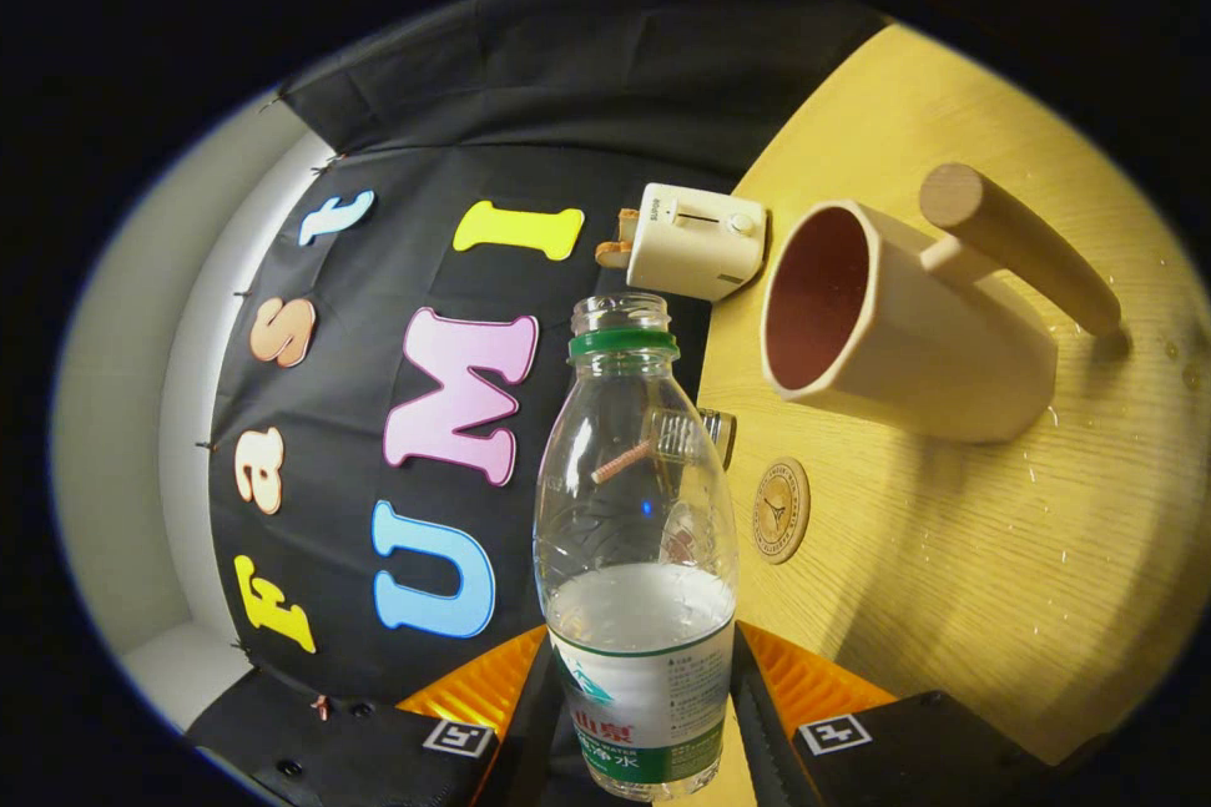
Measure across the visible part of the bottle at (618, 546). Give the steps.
Physical size ≈ 5.7 cm
Edge pixels: (533, 546), (736, 546)
Size in pixels = 736 - 533 = 203 px
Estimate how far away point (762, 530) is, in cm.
38.3
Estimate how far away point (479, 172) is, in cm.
69.9
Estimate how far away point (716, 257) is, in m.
0.41
